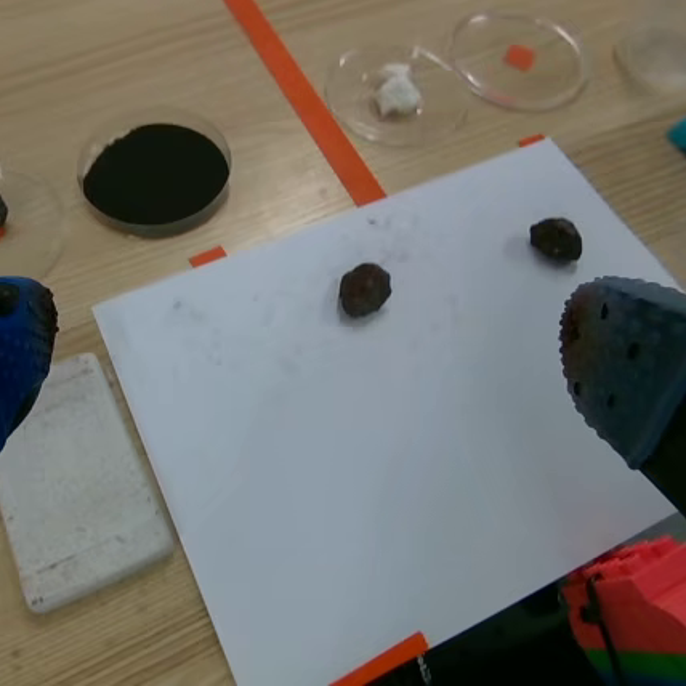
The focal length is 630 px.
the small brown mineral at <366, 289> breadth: 2.5 centimeters
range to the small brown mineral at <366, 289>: 31.6 centimeters
